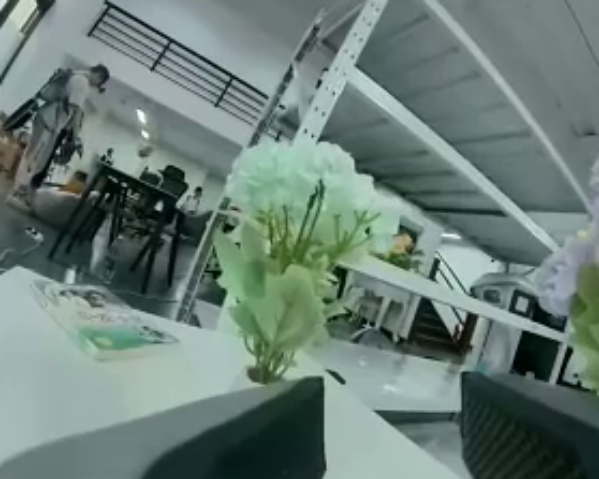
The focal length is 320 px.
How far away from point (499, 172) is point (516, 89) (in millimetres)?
1042

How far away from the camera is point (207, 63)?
19.326ft

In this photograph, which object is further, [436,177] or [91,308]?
[436,177]

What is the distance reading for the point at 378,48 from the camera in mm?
1226

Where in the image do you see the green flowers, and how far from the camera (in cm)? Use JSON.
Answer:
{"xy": [290, 239], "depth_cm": 20.7}

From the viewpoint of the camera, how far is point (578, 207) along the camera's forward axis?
1.58m

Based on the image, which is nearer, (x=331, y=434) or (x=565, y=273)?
(x=565, y=273)

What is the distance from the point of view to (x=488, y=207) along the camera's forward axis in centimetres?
123.6

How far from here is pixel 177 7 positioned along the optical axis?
17.814ft

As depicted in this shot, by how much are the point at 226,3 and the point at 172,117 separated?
2.53 metres

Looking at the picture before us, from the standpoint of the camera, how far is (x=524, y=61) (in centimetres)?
188.9

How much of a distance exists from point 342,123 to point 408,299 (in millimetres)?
3660

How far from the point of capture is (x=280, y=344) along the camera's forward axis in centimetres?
20.7

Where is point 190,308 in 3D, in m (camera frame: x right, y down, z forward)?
(-0.405, 0.250, 1.211)

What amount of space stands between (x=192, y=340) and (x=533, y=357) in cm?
251.7

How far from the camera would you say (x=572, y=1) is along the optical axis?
1.21 metres

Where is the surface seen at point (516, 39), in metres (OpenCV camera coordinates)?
(1.495, -1.479, 1.752)

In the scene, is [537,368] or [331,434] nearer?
[331,434]
